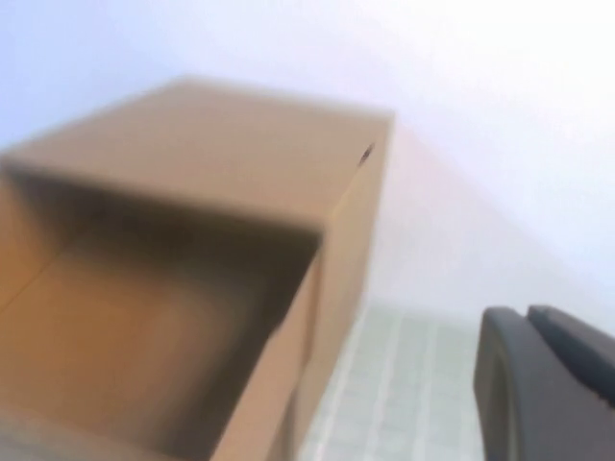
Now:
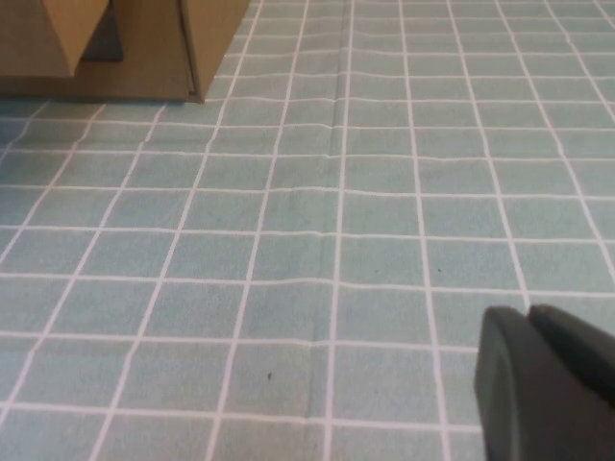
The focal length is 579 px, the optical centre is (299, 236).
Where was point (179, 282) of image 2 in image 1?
out of view
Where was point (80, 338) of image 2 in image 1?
out of view
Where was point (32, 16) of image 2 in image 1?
out of view
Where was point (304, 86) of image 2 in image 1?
out of view
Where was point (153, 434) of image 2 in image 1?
out of view
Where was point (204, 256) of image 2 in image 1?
out of view
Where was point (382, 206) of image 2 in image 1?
out of view
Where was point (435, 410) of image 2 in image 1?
out of view
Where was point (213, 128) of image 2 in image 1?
out of view
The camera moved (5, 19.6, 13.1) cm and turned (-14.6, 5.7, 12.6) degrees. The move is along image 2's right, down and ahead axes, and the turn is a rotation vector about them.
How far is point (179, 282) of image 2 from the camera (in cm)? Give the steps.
Same point in image 1: out of view, so can't triangulate
Depth by eye ≈ 31.9 cm
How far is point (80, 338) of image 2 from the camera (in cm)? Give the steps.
Same point in image 1: out of view, so can't triangulate
Depth by eye ≈ 29.4 cm
